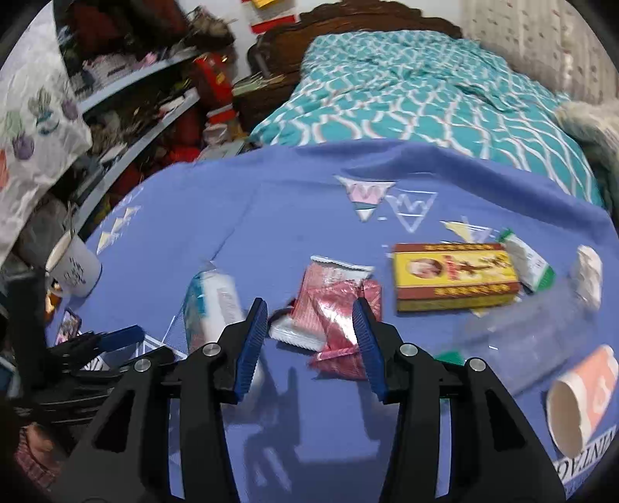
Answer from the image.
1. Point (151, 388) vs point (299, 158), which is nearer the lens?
point (151, 388)
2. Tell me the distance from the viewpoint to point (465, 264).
177 millimetres
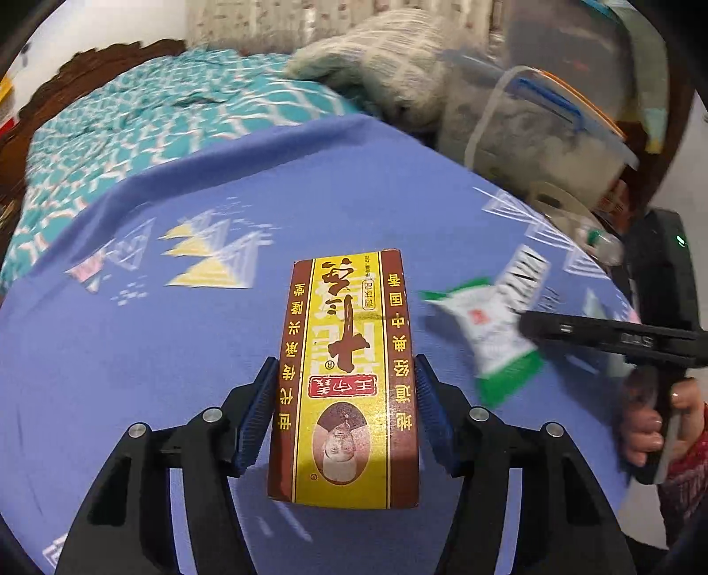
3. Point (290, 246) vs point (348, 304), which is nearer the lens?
point (348, 304)
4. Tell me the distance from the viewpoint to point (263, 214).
257 millimetres
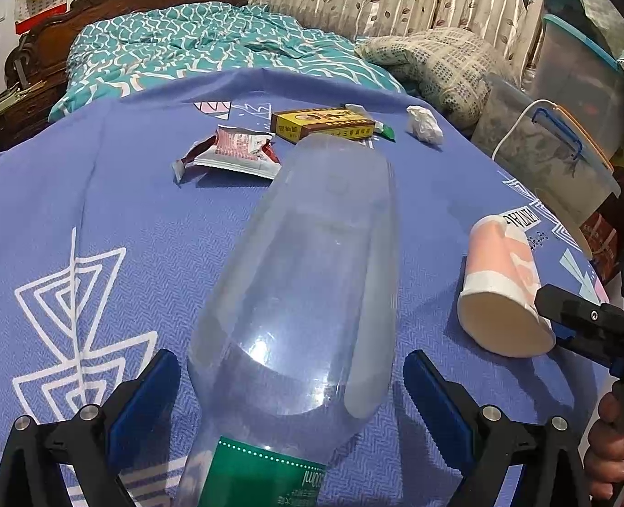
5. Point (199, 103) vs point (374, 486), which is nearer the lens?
point (374, 486)
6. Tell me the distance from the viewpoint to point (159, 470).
73 millimetres
